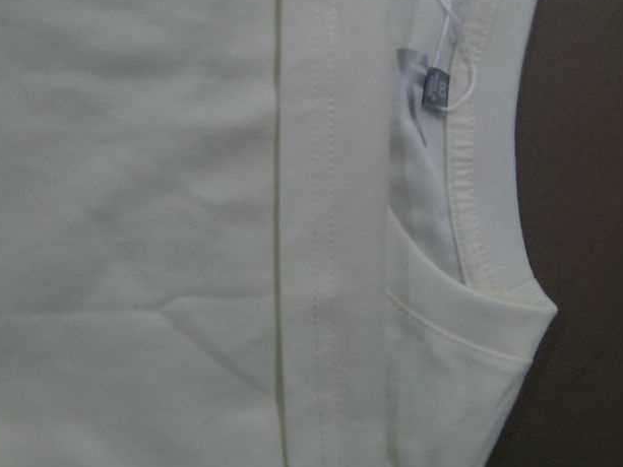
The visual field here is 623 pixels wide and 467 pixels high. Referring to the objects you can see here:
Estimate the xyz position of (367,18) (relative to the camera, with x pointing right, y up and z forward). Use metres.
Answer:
(0.021, 0.080, 0.173)

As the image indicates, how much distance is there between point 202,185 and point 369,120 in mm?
67

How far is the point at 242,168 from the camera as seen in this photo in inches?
6.85

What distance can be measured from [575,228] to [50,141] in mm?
203

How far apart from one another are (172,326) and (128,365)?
0.021 meters

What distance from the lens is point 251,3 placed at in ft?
0.562

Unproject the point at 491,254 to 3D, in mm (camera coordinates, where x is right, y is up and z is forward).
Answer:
(70, -8, 184)

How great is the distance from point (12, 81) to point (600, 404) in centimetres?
25.6

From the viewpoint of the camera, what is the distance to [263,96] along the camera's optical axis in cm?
17.3

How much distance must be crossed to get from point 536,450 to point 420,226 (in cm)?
10.2

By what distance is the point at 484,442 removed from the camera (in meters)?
0.185

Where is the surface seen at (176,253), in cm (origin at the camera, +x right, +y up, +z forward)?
(-5.0, -0.7, 17.2)

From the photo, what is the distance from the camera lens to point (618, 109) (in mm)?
189

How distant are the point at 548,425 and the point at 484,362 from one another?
0.039 meters

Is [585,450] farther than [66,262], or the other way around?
[585,450]

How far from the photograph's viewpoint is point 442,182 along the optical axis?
0.596ft

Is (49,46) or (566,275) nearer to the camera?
(49,46)

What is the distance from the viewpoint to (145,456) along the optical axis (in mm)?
173

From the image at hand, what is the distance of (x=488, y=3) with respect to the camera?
0.180 metres

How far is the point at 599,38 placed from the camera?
0.188 metres
